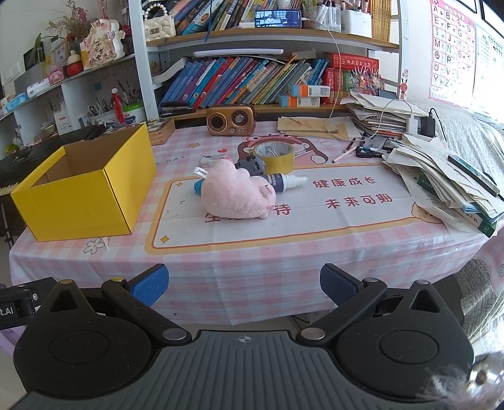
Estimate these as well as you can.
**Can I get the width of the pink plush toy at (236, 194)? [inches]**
Approximately 2.9 inches.

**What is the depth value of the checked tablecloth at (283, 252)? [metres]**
Approximately 0.299 metres.

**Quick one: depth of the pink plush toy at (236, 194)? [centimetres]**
Approximately 31.7 centimetres.

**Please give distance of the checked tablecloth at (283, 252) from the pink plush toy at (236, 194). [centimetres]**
Approximately 10.0 centimetres.

